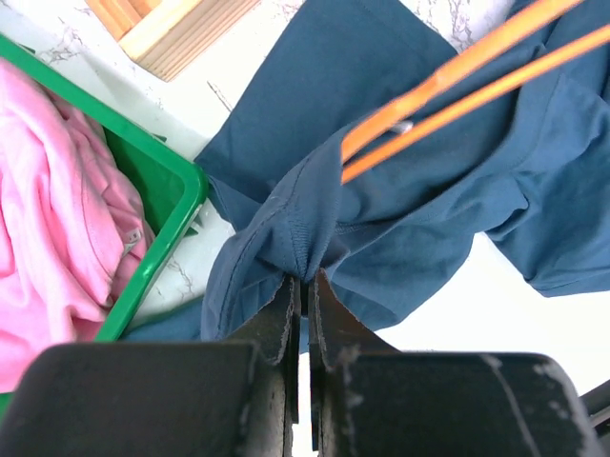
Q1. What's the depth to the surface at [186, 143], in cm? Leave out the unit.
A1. 29.3

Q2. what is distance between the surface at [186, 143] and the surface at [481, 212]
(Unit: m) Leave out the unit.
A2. 0.220

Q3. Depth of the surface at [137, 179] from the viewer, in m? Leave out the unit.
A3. 0.296

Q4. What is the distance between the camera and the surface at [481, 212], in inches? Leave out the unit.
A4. 9.1

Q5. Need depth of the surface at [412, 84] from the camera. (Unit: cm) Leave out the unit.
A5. 26.6

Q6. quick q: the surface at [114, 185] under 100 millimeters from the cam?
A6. No.

